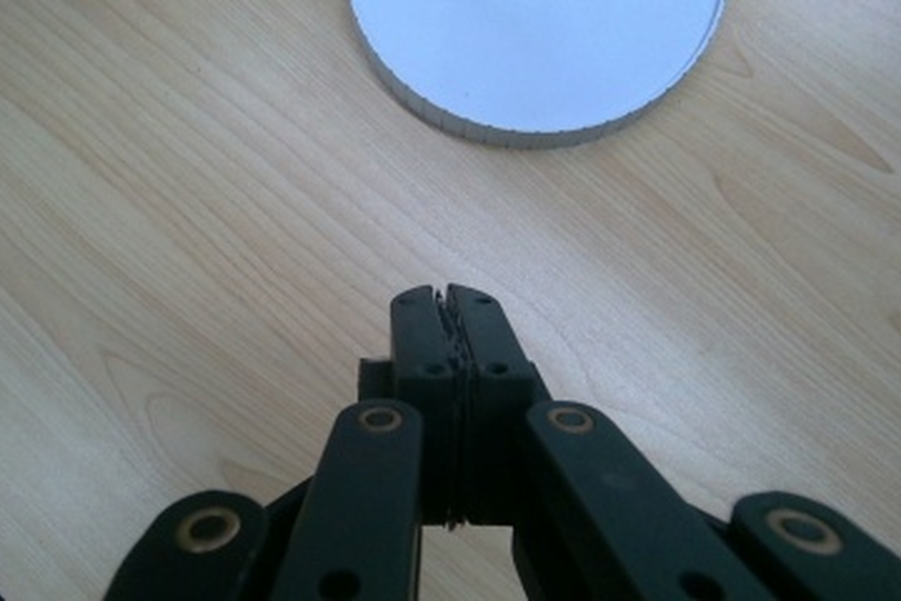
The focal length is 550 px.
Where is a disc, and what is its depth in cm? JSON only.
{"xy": [526, 73], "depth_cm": 23.4}
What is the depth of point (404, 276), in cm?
23.7
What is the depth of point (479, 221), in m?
0.239
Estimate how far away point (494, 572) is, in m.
0.218
